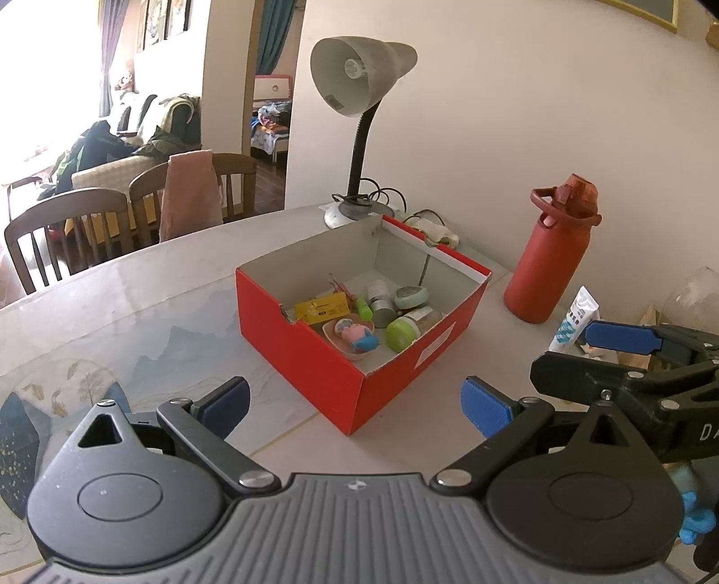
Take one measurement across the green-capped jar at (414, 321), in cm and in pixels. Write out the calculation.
Real span ≈ 8.0 cm
Edges: (387, 344), (432, 308)
Apparent span = √((432 − 387)² + (344 − 308)²) = 58 px
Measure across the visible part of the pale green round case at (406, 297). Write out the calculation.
Real span ≈ 5.0 cm
Edges: (394, 302), (427, 291)
Apparent span = √((427 − 394)² + (302 − 291)²) = 35 px
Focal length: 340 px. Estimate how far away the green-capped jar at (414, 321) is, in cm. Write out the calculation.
Distance from the camera = focal length × real span ÷ apparent span = 340 × 8.0 ÷ 58 = 46.9 cm
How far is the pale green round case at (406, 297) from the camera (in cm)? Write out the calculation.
Distance from the camera = focal length × real span ÷ apparent span = 340 × 5.0 ÷ 35 = 48.6 cm
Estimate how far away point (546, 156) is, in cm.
57.9
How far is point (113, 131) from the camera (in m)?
2.382
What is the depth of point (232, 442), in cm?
31.5
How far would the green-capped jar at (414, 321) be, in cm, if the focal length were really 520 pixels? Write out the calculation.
Distance from the camera = focal length × real span ÷ apparent span = 520 × 8.0 ÷ 58 = 71.7 cm
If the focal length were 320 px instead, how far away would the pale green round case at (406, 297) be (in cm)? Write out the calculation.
Distance from the camera = focal length × real span ÷ apparent span = 320 × 5.0 ÷ 35 = 45.7 cm
